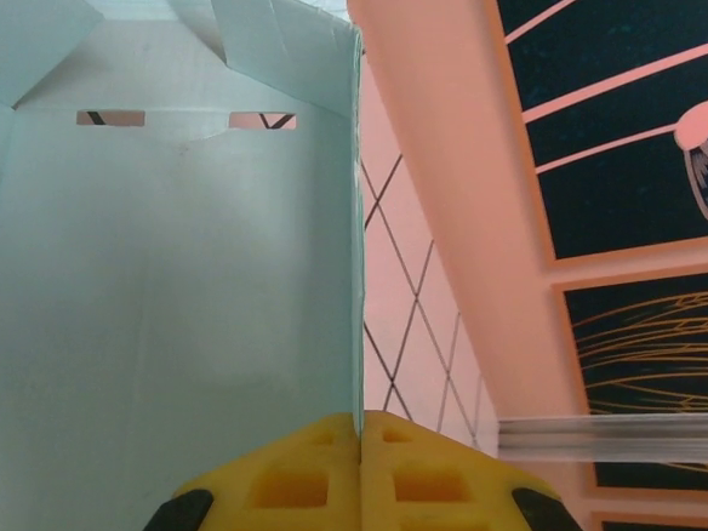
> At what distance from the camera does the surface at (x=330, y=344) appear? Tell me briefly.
147 millimetres, roughly.
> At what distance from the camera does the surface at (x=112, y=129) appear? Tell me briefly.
175 millimetres, roughly.
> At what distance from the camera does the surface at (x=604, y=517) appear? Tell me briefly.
565 millimetres, roughly.
